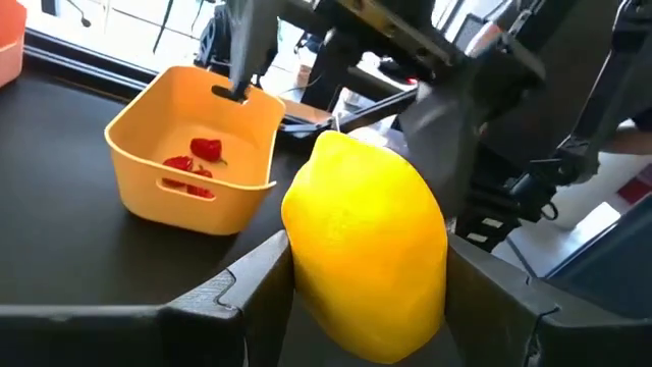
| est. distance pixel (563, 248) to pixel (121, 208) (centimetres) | 274 |
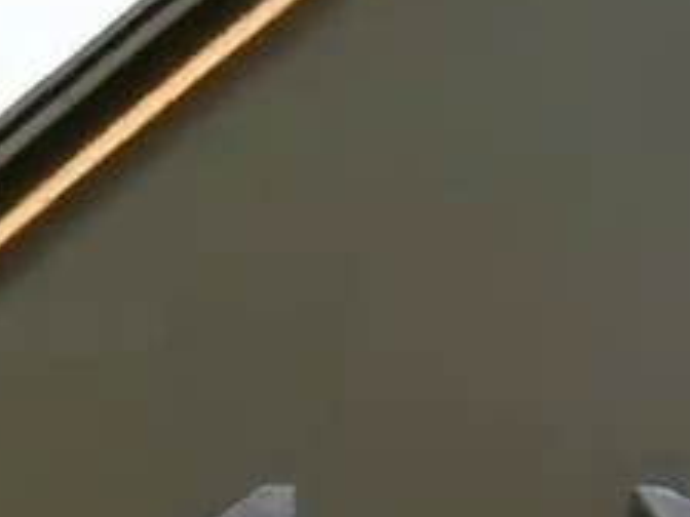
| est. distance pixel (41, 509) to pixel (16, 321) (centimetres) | 7 |
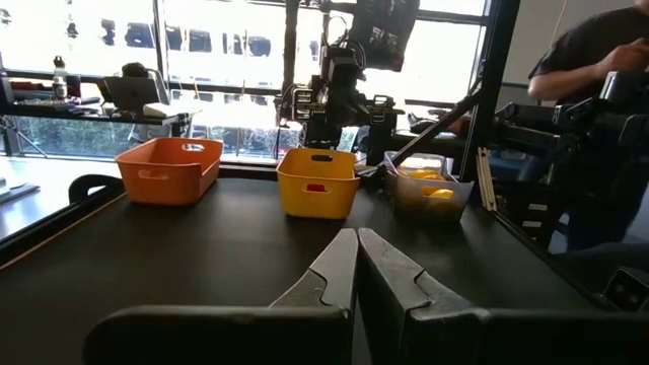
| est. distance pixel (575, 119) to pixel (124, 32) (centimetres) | 312 |
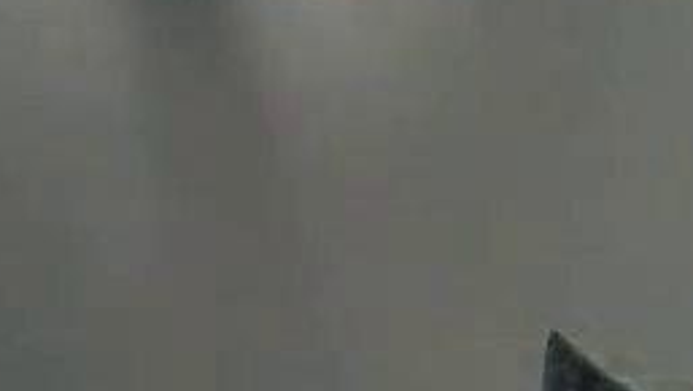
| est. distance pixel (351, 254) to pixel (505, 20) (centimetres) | 15 |
